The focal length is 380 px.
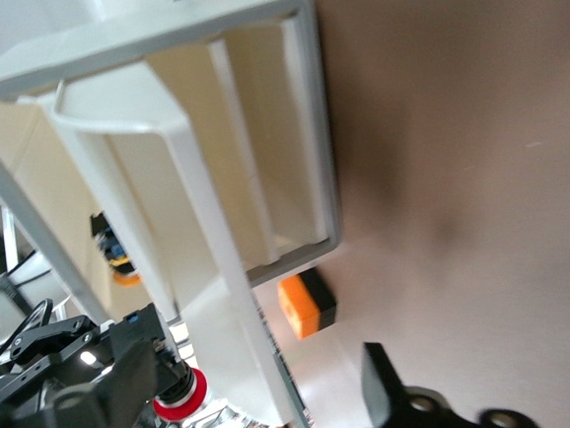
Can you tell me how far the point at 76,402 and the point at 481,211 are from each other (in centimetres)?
23.5

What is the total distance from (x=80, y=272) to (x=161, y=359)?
0.14 m

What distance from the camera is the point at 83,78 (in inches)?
10.91

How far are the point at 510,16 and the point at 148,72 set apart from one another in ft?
0.71

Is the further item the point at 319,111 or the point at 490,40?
the point at 319,111

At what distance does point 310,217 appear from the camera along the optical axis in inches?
18.72

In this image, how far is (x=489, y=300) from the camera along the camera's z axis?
26.3cm

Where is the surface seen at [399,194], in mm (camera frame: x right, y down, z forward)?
(96, -16, 320)

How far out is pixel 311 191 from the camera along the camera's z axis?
439 millimetres

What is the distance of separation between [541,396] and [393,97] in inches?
8.96

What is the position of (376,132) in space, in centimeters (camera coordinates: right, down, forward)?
(7.6, -6.8, 32.0)

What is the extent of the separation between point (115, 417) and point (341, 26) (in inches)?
11.98

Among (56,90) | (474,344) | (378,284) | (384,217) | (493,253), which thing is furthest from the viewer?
(378,284)

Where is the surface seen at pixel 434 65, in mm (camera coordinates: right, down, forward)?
(91, -91, 235)

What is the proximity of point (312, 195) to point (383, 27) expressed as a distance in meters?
0.21

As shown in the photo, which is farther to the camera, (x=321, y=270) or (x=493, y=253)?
(x=321, y=270)

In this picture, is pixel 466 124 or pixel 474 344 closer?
pixel 466 124

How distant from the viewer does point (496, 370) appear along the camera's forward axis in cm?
28.3

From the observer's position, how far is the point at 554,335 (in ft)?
0.73

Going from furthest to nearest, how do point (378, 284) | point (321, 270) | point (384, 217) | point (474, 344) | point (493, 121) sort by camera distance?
point (321, 270)
point (378, 284)
point (384, 217)
point (474, 344)
point (493, 121)

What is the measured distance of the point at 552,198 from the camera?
0.636ft

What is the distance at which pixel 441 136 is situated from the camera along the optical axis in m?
0.25

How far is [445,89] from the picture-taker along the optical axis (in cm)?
23.4
